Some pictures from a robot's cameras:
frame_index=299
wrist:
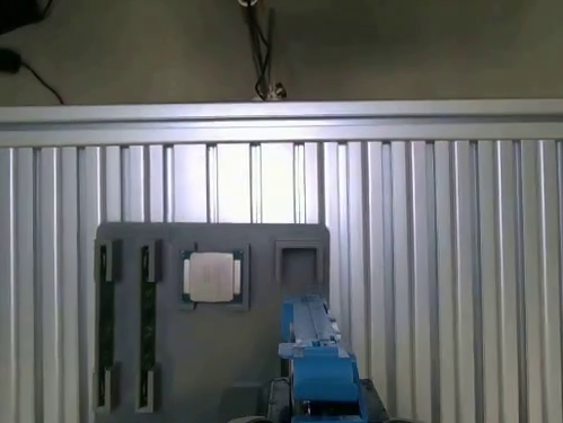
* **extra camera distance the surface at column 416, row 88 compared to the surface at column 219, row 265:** 87.2 cm.
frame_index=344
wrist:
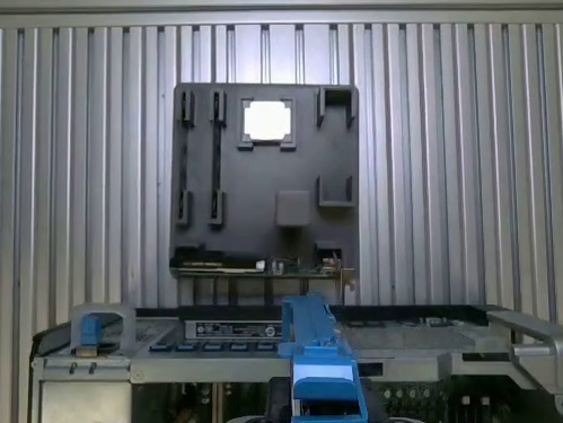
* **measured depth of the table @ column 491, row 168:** 49.9 cm.
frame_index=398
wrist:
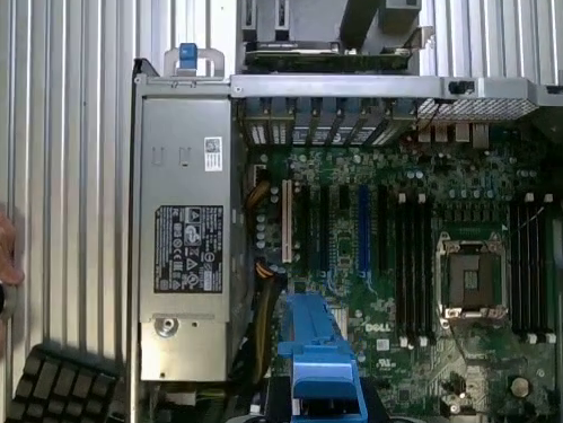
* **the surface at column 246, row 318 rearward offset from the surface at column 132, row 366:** 9.7 cm.
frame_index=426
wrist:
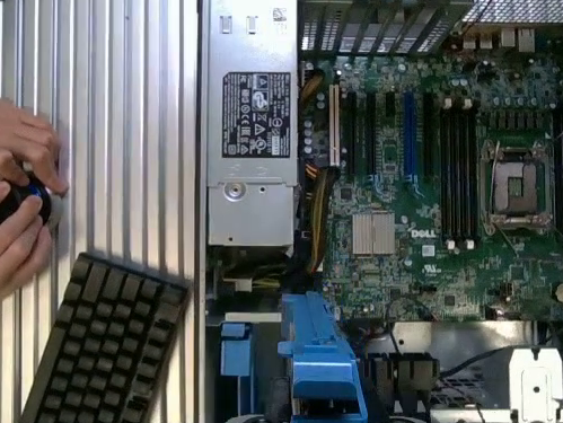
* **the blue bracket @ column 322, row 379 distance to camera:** 12.3 cm.
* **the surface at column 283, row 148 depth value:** 32.9 cm.
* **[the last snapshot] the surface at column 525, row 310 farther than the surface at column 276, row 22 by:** 13.4 cm.
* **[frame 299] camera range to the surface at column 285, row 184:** 40.2 cm.
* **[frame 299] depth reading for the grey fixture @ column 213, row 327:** 38.7 cm.
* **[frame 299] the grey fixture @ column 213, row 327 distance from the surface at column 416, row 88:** 106.5 cm.
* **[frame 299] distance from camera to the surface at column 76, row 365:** 39.4 cm.
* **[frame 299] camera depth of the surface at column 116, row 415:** 37.9 cm.
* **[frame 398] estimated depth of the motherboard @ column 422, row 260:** 47.0 cm.
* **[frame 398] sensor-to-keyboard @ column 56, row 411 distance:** 44.5 cm.
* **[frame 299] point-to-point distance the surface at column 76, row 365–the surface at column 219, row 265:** 16.2 cm.
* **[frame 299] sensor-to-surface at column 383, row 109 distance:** 40.5 cm.
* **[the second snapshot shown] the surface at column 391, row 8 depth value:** 52.0 cm.
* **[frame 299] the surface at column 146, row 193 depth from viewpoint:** 40.2 cm.
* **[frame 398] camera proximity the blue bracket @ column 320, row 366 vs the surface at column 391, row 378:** The blue bracket @ column 320, row 366.
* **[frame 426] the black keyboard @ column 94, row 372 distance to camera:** 44.7 cm.
